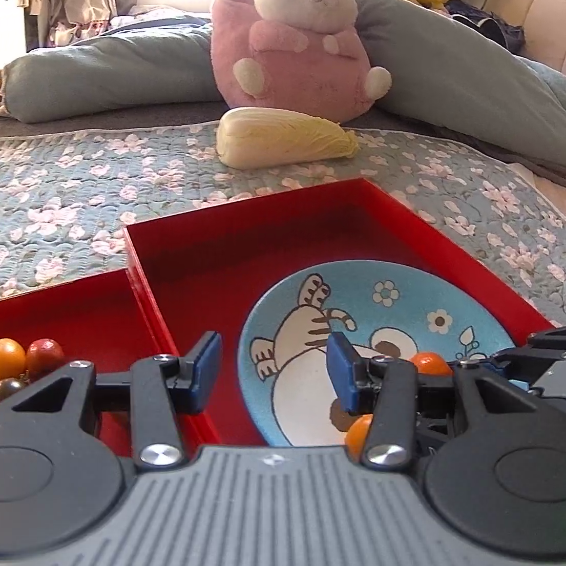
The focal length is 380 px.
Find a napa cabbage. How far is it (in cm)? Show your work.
Location: (285, 145)
Opposite edges: (285, 110), (288, 164)
Apparent size = sqrt((288 - 285)**2 + (164 - 110)**2) = 54 px
Actual size ~ 7.3 cm
Distance = focal length * actual size / apparent size = 380 * 7.3 / 54 = 51.4 cm
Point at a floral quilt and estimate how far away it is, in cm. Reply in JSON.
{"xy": [69, 196], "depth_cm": 41.2}
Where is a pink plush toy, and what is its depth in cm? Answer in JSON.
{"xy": [295, 42], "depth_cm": 56.7}
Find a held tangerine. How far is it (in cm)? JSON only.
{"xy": [431, 363], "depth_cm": 21.8}
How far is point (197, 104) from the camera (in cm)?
70.8
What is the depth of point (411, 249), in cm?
33.3
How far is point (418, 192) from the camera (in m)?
0.487
